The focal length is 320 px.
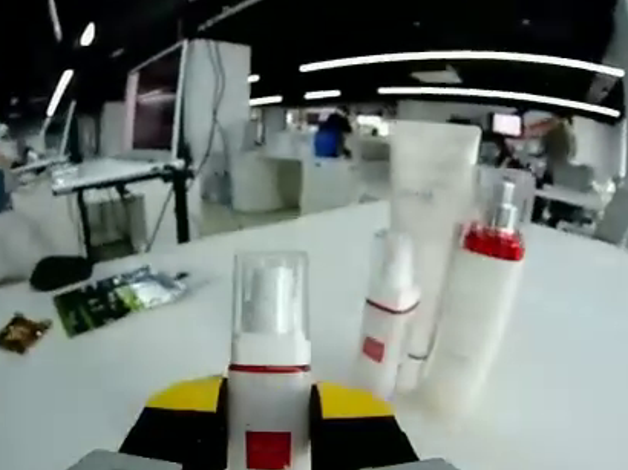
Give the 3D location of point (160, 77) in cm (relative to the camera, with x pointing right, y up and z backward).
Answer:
(-31.2, 33.4, -56.6)

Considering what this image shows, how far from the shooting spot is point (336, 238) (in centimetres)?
58.8

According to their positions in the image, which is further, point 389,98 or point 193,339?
point 389,98

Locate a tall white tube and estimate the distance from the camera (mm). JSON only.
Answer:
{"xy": [434, 210], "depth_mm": 185}

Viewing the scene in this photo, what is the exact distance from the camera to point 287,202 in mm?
3659

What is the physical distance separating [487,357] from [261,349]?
0.489 feet

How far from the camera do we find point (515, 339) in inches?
10.77

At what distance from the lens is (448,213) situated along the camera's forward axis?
181 mm

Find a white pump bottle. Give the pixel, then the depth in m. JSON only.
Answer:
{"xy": [268, 440], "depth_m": 0.090}

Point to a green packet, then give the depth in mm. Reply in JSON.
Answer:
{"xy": [120, 294], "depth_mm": 319}

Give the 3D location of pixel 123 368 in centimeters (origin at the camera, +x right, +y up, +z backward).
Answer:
(-15.0, -10.9, -21.3)

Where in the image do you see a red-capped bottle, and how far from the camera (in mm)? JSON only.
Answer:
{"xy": [480, 306], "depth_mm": 164}

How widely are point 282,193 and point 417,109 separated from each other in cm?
239.5

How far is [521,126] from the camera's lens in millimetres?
3540

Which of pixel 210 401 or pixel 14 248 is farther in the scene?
pixel 14 248

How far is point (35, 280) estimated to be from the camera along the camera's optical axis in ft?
1.00

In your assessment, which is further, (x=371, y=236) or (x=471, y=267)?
(x=371, y=236)

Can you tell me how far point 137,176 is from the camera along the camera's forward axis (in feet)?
1.67

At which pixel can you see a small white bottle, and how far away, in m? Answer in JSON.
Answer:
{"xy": [385, 332], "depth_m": 0.180}

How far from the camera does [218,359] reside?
24.4 centimetres

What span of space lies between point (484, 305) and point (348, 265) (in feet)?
0.98

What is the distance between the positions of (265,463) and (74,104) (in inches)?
57.10

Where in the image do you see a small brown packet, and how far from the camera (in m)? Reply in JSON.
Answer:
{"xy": [20, 334], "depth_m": 0.214}
